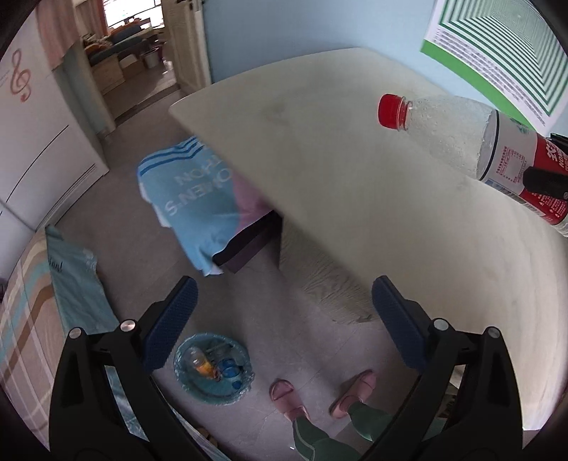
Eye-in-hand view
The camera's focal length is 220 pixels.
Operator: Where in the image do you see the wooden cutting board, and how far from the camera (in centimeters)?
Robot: not visible
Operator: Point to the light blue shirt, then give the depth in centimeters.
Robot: (191, 201), 54 cm
